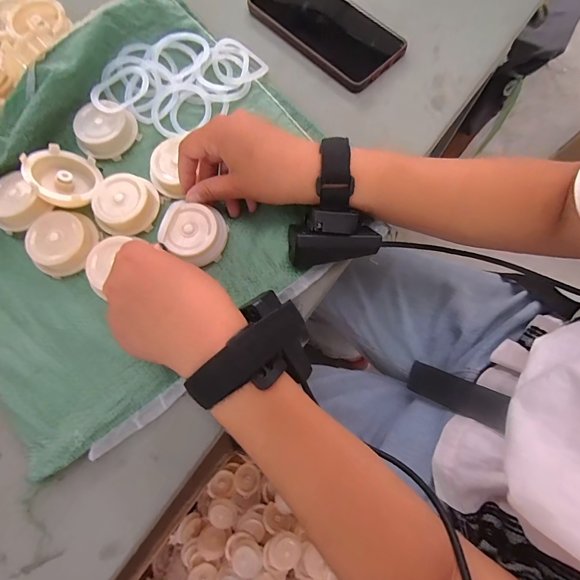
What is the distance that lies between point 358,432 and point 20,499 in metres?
0.300

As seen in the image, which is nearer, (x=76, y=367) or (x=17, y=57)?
(x=76, y=367)

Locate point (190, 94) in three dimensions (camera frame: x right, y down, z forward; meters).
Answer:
(-0.098, -0.194, 0.338)

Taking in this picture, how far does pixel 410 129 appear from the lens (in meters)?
0.336

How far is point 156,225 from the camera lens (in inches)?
12.17

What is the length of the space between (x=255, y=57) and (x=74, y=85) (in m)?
0.177

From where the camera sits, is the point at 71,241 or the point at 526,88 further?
the point at 526,88

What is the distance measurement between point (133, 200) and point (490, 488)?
375 mm

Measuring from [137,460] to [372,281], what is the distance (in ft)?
1.076

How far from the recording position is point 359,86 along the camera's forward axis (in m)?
0.339

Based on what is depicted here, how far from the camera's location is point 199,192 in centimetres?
28.9

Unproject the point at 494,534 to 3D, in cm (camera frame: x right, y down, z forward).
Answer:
(17.1, 20.5, 28.7)

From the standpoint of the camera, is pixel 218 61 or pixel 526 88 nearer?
pixel 218 61

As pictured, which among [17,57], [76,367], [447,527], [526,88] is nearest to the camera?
[447,527]

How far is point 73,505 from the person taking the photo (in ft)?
0.837

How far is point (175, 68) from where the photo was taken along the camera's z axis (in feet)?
1.159

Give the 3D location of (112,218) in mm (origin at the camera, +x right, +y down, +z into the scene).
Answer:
(-153, -62, 294)

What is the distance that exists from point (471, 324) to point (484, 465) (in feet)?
0.487

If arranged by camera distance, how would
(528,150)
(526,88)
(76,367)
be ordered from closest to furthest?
(76,367)
(528,150)
(526,88)

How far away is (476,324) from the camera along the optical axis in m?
0.367

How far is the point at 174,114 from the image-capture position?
0.334m

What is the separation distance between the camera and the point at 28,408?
265mm

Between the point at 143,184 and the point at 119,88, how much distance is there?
0.411 feet
